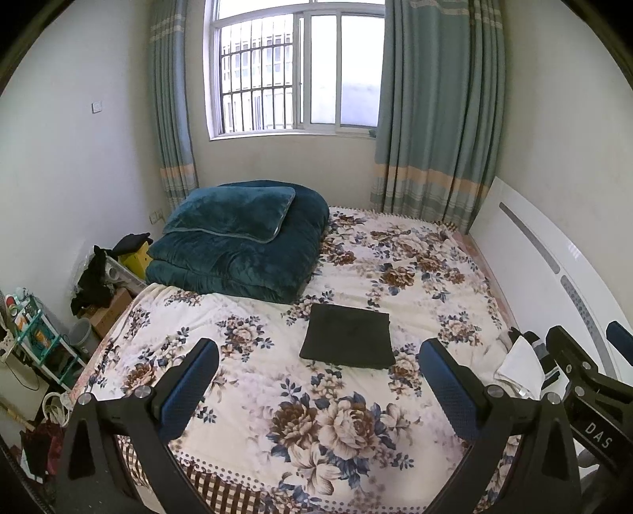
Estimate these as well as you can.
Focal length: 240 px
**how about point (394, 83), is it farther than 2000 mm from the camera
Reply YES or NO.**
NO

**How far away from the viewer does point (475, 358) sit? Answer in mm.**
698 mm

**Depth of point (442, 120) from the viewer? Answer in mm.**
1199 mm

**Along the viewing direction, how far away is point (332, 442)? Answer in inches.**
20.9 in

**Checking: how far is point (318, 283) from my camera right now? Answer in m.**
1.030 m

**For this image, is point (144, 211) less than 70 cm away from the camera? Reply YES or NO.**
NO

